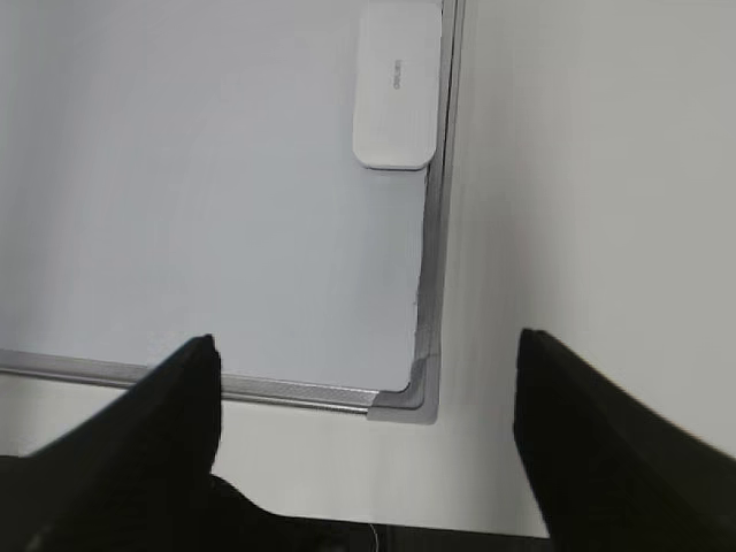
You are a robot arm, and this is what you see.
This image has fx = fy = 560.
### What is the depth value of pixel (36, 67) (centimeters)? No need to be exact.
approx. 47 centimeters

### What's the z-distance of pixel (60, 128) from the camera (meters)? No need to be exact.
approx. 0.46 meters

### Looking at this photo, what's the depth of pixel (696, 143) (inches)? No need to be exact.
approx. 16 inches

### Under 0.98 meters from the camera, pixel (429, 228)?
yes

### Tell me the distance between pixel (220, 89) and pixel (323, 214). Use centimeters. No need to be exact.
approx. 14 centimeters

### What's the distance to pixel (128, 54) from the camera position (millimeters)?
approx. 467 millimeters

